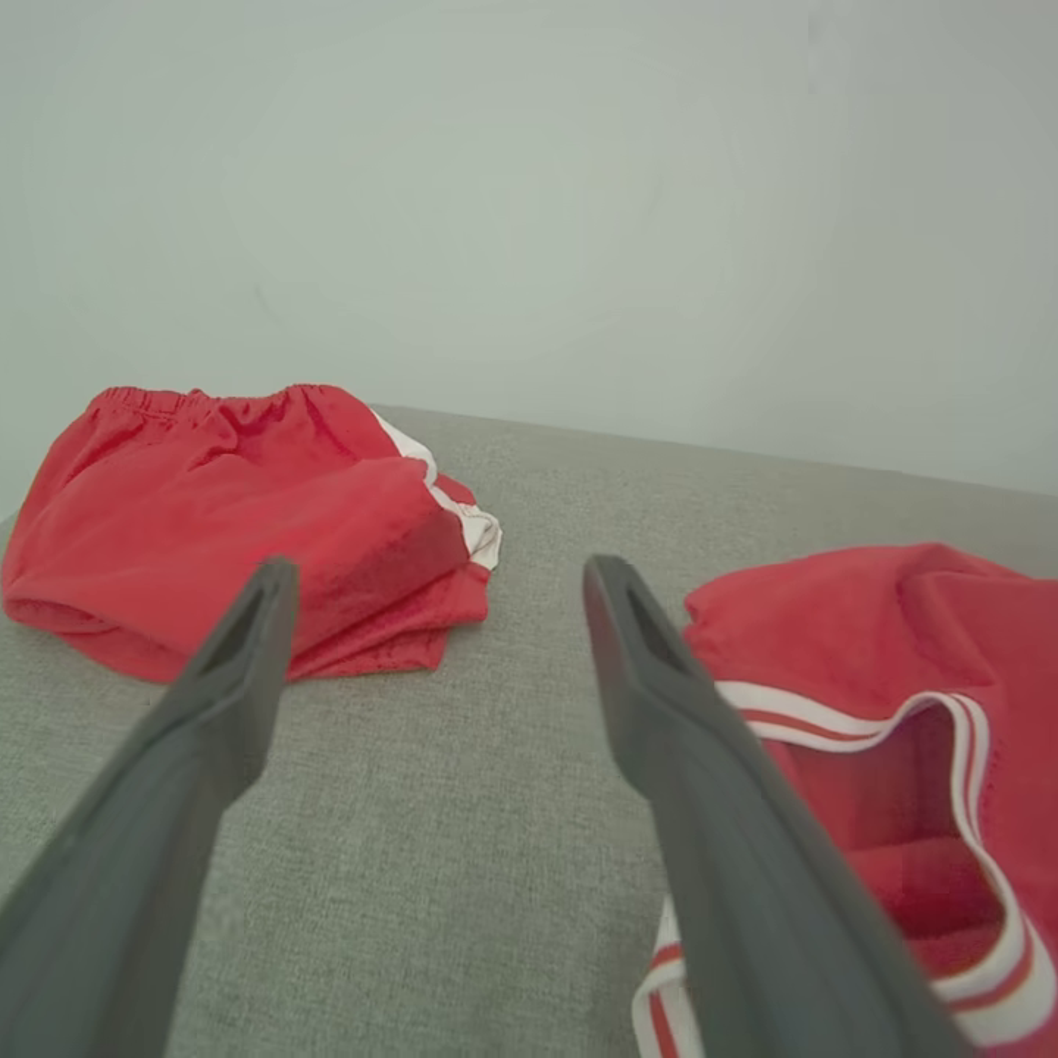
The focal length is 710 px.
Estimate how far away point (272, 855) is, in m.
0.201
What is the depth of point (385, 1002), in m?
0.173
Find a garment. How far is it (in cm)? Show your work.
Location: (193, 482)
Edges: (13, 536), (499, 529)
Span in pixels = √((499 - 13)² + (536 - 529)²) = 486 px
True span ≈ 20.9 cm
Depth = focal length × true span / span in pixels = 710 × 20.9 / 486 = 30.5 cm
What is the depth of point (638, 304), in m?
0.561
